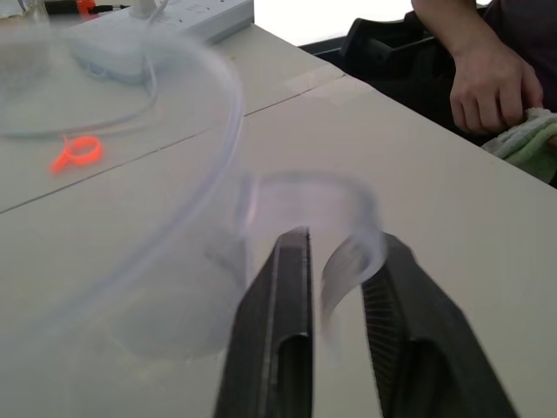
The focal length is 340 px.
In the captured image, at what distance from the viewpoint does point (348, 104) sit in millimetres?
325

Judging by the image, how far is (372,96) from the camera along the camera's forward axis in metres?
0.342

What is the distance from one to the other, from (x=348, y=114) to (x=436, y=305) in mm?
269

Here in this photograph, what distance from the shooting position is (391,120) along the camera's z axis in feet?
1.005

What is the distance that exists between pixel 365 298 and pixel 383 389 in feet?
0.060

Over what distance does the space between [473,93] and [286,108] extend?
282mm

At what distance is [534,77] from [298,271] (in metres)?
0.514

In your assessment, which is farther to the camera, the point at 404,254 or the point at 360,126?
the point at 360,126

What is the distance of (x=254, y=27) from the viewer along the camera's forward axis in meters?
0.452

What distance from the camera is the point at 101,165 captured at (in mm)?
258

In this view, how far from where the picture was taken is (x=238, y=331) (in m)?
0.062

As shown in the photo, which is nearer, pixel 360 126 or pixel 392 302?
pixel 392 302

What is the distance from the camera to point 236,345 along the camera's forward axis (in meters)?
0.060

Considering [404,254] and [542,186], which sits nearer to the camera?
[404,254]

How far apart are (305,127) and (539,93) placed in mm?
342

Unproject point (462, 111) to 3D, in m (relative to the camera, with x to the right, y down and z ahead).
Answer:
(0.251, -0.132, 0.462)

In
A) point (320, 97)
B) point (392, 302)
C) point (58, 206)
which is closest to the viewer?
point (392, 302)

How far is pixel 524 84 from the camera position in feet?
1.412

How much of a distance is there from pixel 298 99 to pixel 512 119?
28.3cm

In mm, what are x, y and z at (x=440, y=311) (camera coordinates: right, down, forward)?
(31, 19, 64)

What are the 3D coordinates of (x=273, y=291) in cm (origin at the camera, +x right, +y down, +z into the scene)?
(-0.1, 1.6, 6.6)

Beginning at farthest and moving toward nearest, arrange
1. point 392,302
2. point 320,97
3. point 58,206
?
point 320,97 > point 58,206 > point 392,302

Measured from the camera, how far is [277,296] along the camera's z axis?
0.212 ft
